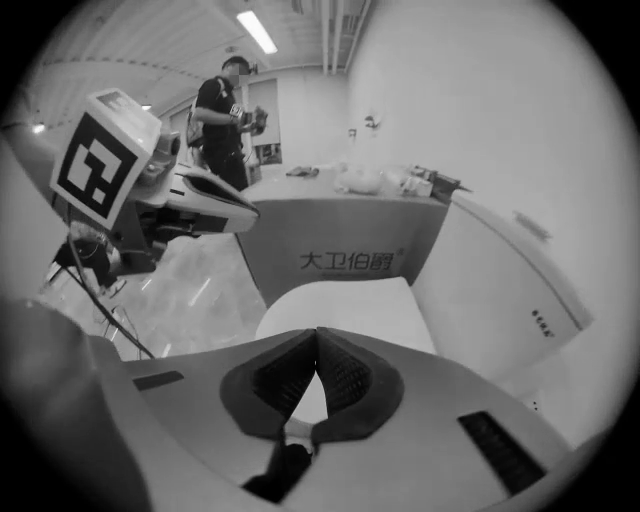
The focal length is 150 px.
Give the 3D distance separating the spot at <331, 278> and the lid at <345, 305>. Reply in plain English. About 20.8 centimeters apart.
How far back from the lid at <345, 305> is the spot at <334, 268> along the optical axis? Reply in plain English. By about 16.9 centimeters.
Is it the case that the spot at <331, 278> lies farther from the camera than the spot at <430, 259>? yes
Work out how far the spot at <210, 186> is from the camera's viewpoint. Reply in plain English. I'd say 15.2 centimeters.
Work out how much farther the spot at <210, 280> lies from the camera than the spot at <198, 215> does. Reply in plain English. Just about 91.1 centimeters.
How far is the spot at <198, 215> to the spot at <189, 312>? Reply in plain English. Straight line: 112.0 centimeters.
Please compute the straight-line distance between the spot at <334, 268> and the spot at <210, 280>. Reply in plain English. Around 101.4 centimeters.
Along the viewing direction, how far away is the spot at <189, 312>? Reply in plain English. I'd estimate 79.5 centimeters.
